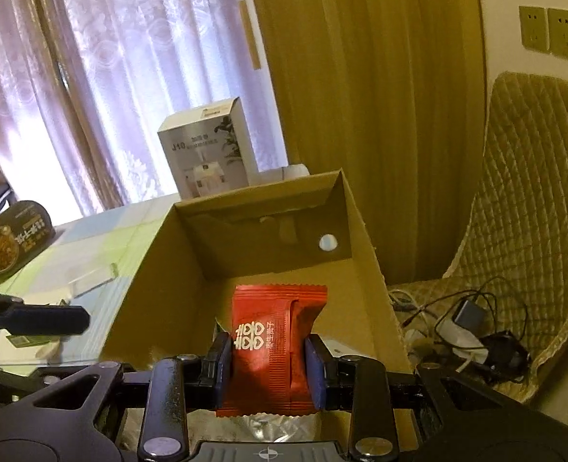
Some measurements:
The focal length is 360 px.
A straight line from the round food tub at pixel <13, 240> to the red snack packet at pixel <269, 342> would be 0.775m long.
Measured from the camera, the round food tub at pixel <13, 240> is 0.636m away.
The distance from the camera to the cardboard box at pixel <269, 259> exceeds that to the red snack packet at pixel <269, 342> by 0.341m.
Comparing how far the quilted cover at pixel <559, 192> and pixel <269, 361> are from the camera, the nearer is pixel <269, 361>.
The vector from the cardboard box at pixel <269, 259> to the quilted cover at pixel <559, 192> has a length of 0.501m.
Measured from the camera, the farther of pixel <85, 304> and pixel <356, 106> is pixel <356, 106>.
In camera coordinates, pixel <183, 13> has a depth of 1.254m.
